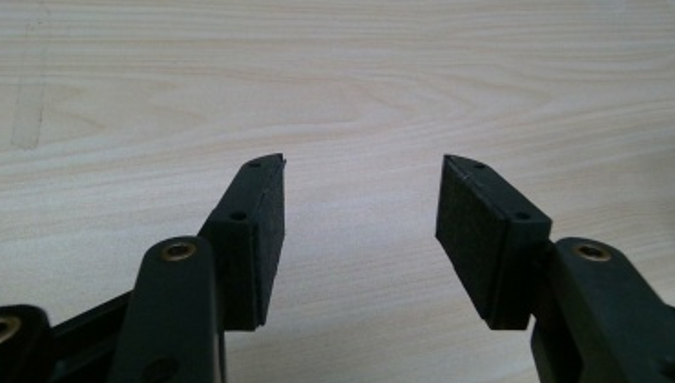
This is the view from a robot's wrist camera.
1. Quick one: the spot at (207, 157) or the spot at (562, 19), which is farther out from the camera?
The spot at (562, 19)
2. closer one? the spot at (655, 181) / the spot at (225, 139)
The spot at (225, 139)
3. Estimate the real-world distance between the spot at (358, 269) and the spot at (562, 19).
25.6 cm
